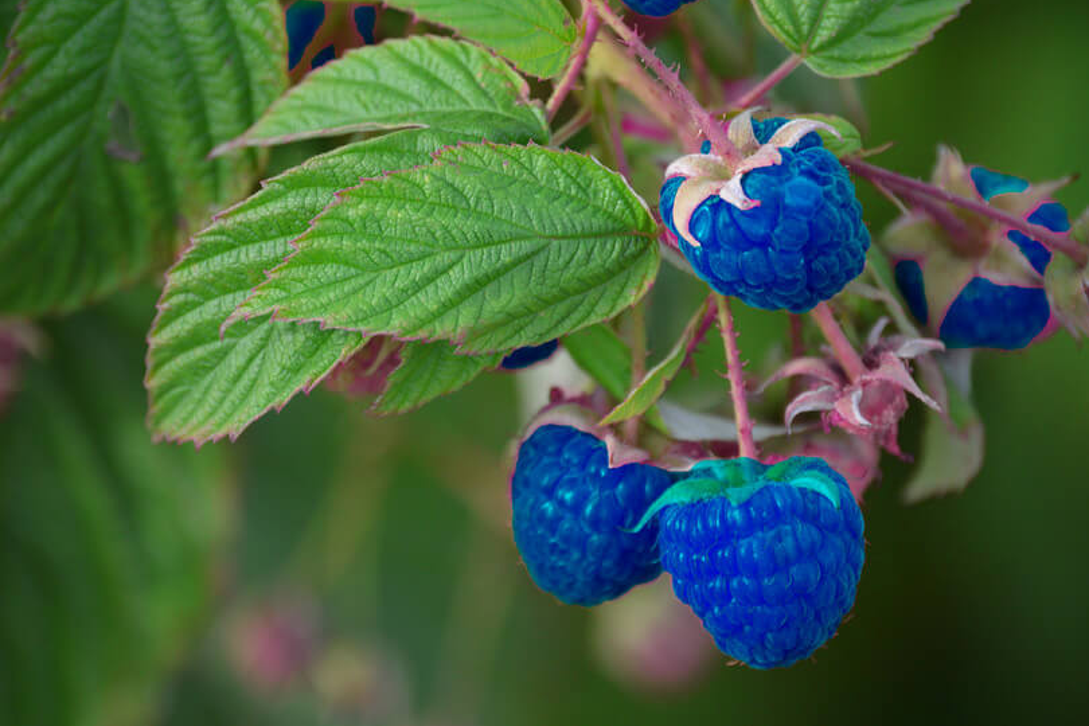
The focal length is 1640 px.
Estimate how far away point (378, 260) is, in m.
0.15
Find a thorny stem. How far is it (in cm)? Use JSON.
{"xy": [967, 205], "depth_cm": 16.1}
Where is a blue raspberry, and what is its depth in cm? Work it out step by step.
Position in the image: (765, 555)
Edges: (705, 461), (823, 644)
Span in the image = sqrt((823 - 705)^2 + (644 - 461)^2) = 218 px
Physical span: about 2.0 cm
Depth = focal length * physical span / span in the image = 1640 * 2.0 / 218 = 15.0 cm
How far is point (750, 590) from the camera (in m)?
0.15
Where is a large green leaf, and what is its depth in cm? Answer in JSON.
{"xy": [118, 98], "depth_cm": 18.1}
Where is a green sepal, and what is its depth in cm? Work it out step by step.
Position in the image: (744, 481)
Edges: (646, 511), (830, 471)
Span in the image = sqrt((830 - 646)^2 + (511 - 471)^2) = 188 px
Physical span: about 1.8 cm
Depth = focal length * physical span / span in the image = 1640 * 1.8 / 188 = 15.7 cm
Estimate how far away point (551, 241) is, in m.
0.15
